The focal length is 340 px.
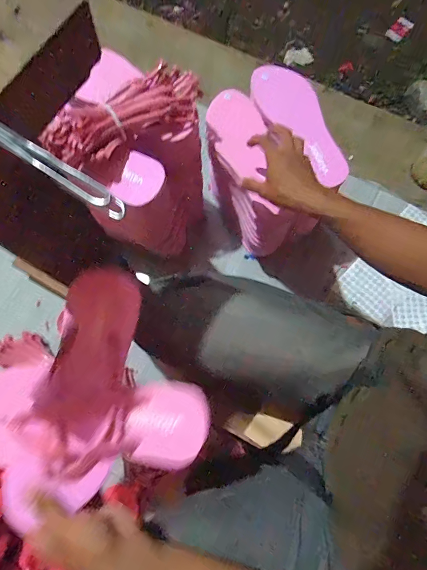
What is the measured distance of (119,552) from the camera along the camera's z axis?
30.9cm

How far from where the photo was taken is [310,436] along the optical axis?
44.7 centimetres

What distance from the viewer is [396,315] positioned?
707 mm

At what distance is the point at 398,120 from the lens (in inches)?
38.25

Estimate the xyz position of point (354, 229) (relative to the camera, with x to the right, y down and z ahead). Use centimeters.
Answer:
(16.8, -6.6, 41.0)

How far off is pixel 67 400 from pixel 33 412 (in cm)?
3.2

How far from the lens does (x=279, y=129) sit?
47.4cm

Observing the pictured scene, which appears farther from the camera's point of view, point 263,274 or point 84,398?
point 263,274

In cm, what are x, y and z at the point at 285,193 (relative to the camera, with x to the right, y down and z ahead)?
(9.2, -11.7, 43.8)

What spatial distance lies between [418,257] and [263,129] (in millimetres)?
324

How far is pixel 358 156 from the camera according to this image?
102.5cm

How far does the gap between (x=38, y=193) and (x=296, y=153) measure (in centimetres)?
44.5

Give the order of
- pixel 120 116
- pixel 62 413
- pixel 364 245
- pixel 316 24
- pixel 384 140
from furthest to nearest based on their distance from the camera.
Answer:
pixel 384 140
pixel 316 24
pixel 120 116
pixel 364 245
pixel 62 413

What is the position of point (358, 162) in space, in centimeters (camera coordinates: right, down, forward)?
(43.5, -36.6, 103.2)

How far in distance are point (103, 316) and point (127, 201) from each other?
19.1 centimetres

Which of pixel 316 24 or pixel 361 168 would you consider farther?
pixel 361 168

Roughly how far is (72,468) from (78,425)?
0.126 ft

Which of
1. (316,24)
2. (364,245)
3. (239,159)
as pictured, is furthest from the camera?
(316,24)

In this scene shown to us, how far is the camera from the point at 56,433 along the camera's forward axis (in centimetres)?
33.3

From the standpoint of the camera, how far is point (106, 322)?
1.179 feet

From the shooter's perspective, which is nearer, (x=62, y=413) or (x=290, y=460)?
(x=62, y=413)

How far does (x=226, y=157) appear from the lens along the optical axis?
56.3cm

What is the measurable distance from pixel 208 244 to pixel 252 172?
22.6cm
